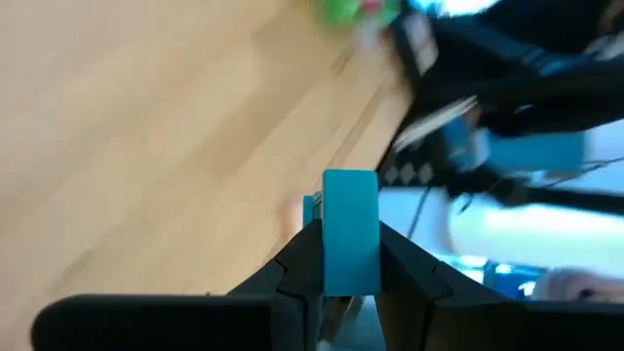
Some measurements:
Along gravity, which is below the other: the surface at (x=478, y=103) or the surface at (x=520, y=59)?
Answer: the surface at (x=478, y=103)
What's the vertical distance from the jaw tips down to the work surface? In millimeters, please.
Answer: approx. 208 mm
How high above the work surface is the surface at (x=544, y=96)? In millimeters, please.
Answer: approx. 228 mm
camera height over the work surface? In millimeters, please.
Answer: approx. 272 mm
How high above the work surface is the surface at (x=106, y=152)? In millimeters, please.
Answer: approx. 0 mm
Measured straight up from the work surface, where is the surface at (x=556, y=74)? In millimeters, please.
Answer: approx. 245 mm
